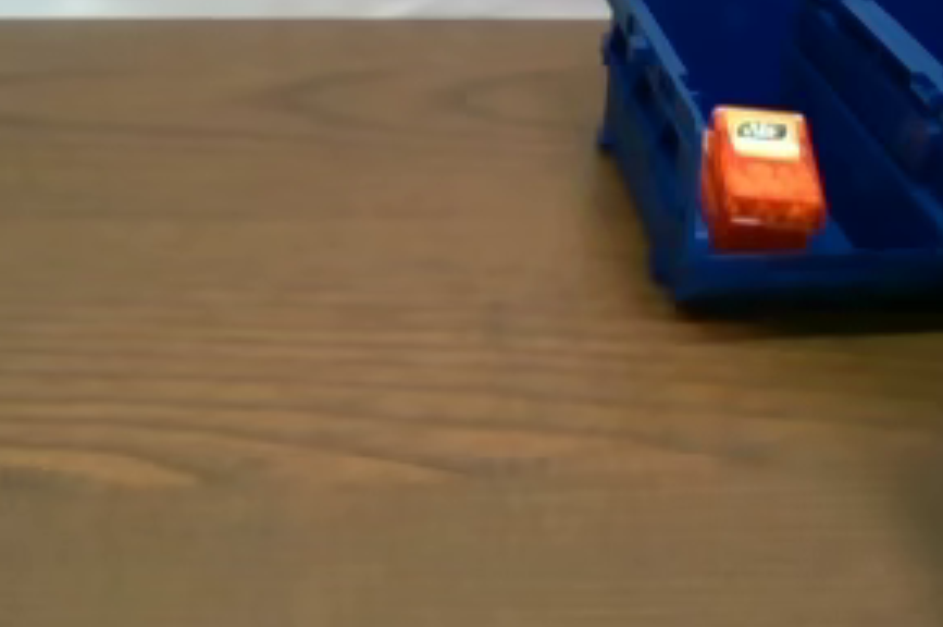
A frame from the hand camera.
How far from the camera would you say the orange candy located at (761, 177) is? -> 384 millimetres
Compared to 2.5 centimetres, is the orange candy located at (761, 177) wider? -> yes
